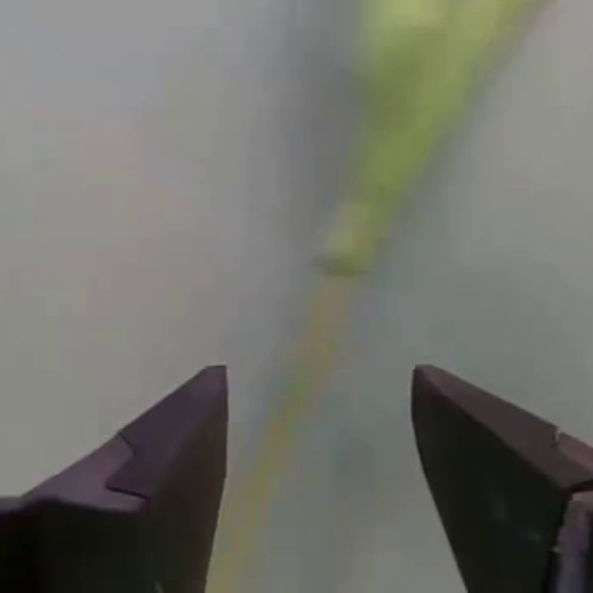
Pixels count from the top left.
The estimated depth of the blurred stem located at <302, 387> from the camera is 13.3 cm.
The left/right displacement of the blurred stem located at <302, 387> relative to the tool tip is 0.5 cm left.
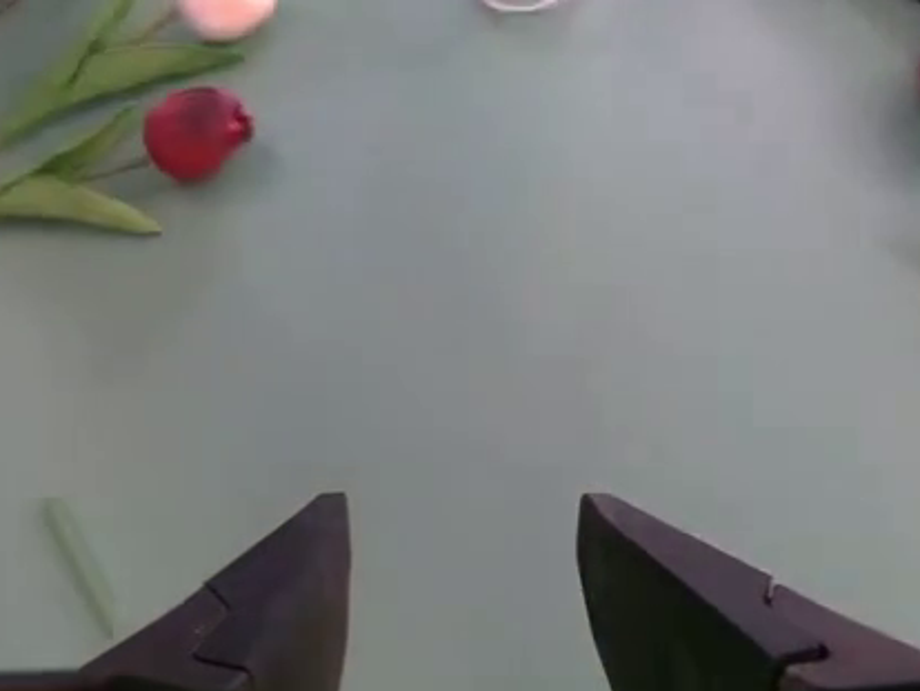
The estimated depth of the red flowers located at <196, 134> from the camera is 30.1 cm.
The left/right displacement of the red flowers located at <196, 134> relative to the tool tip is 10.1 cm left.
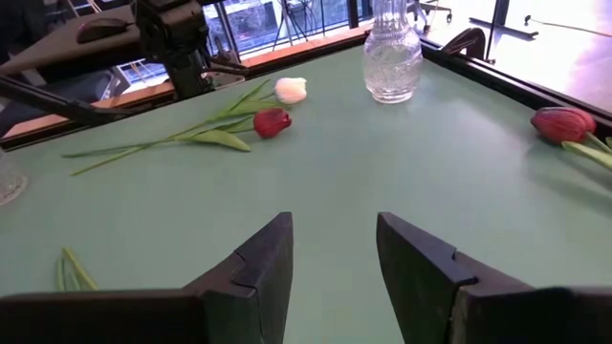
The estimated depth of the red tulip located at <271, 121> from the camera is 37.5 cm.
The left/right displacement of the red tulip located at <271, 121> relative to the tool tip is 6.1 cm left.
